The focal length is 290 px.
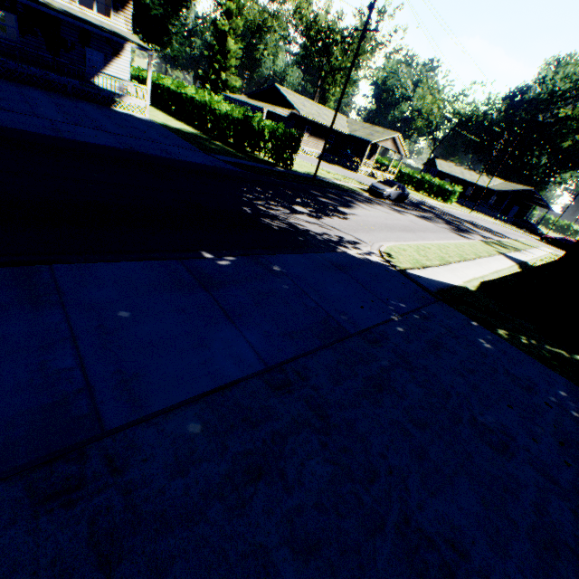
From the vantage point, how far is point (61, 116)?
14164 mm

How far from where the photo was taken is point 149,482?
2.65m

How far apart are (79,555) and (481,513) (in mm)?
4081

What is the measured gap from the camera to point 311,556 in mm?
2562

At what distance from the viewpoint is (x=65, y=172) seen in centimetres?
823

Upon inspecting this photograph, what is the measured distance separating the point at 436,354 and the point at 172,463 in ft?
17.8

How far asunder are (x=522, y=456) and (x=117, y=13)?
114 feet

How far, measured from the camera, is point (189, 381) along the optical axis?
3680mm

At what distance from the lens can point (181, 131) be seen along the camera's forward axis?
74.0ft

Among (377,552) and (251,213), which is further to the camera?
(251,213)

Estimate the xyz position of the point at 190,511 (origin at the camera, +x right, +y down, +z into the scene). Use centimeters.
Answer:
(-88, 197, 256)

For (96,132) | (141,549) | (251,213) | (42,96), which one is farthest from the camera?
(42,96)

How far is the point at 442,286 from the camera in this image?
390 inches

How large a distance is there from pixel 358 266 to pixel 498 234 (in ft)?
101

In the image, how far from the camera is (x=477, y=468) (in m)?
3.95

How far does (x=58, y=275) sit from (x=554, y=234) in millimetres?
104906

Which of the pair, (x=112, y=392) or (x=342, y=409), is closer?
(x=112, y=392)

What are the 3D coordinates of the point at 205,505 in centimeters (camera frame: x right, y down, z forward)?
(-76, 197, 264)

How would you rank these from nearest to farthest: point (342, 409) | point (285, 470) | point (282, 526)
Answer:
1. point (282, 526)
2. point (285, 470)
3. point (342, 409)

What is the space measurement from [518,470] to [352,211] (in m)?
14.5

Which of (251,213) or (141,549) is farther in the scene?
(251,213)

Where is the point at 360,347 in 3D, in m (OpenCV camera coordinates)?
(1.35, 1.11, 5.49)

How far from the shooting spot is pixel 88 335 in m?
3.73
